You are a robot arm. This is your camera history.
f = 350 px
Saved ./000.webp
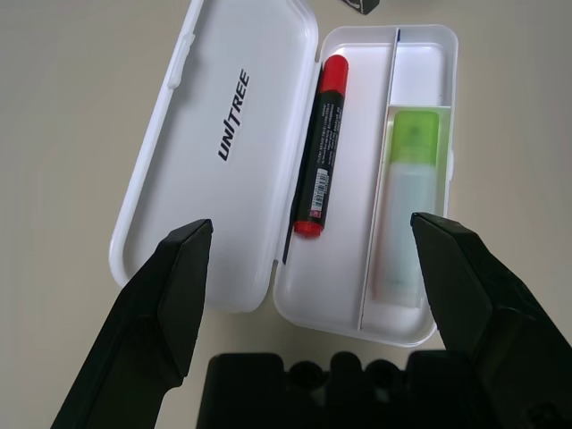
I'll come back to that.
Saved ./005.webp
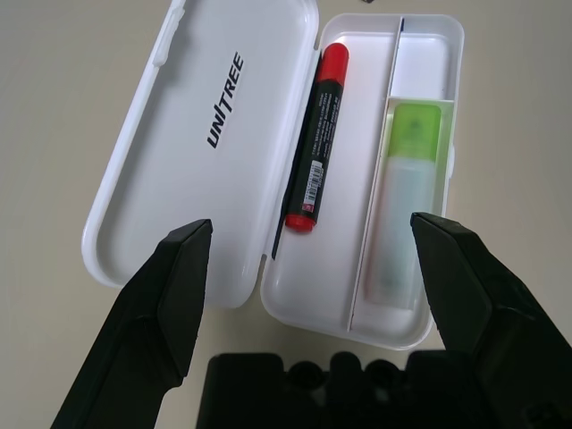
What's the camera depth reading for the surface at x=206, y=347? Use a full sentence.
The surface at x=206, y=347 sits 19.4 cm from the camera.
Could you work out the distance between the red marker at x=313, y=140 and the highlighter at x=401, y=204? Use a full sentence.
The distance from the red marker at x=313, y=140 to the highlighter at x=401, y=204 is 6.1 cm.
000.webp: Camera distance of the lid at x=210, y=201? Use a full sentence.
The depth of the lid at x=210, y=201 is 17.4 cm.
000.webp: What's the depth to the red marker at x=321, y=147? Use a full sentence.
The camera's distance to the red marker at x=321, y=147 comes out to 21.1 cm.
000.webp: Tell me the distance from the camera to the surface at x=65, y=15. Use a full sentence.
The camera sees the surface at x=65, y=15 at a depth of 33.1 cm.
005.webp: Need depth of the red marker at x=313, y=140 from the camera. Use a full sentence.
The depth of the red marker at x=313, y=140 is 20.1 cm.
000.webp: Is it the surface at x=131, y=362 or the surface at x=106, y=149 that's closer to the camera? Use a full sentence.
When the surface at x=131, y=362 and the surface at x=106, y=149 are compared by distance to the camera, the closer is the surface at x=131, y=362.
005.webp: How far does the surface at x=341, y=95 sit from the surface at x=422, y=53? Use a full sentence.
The distance from the surface at x=422, y=53 to the surface at x=341, y=95 is 5.9 cm.
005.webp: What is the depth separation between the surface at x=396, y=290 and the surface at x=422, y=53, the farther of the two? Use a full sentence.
With the surface at x=396, y=290 set to zero depth, the surface at x=422, y=53 sits at 4.1 cm.
